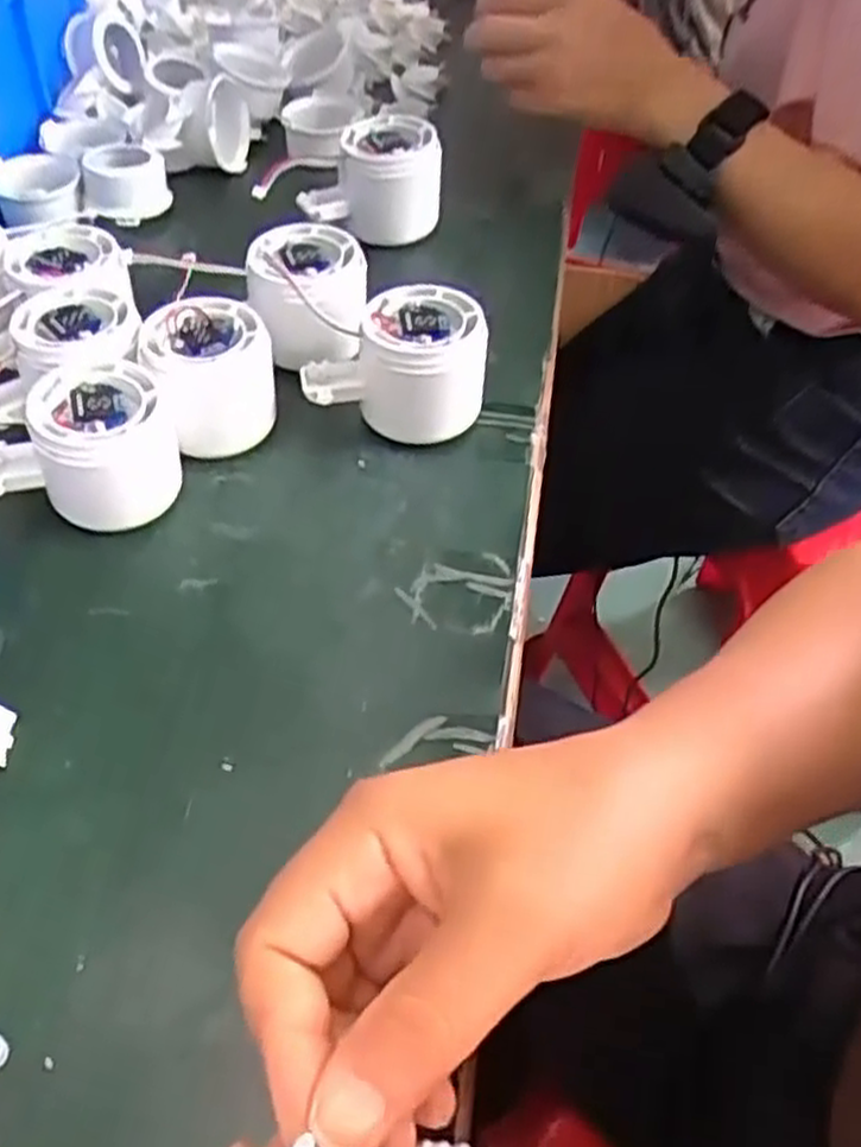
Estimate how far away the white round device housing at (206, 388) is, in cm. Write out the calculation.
Endpoints: (207, 296), (207, 461)
Physical size ≈ 7.5 cm
Apparent size = 461 − 296 = 165 px
Focal length ≈ 910 px
Distance from the camera = focal length × physical size ÷ apparent size = 910 × 7.5 ÷ 165 = 41.4 cm
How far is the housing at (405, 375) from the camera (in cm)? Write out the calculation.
Endpoints: (301, 367), (485, 366)
Physical size ≈ 8.5 cm
Apparent size = √((485 − 301)² + (367 − 366)²) = 184 px
Distance from the camera = focal length × physical size ÷ apparent size = 910 × 8.5 ÷ 184 = 42.0 cm
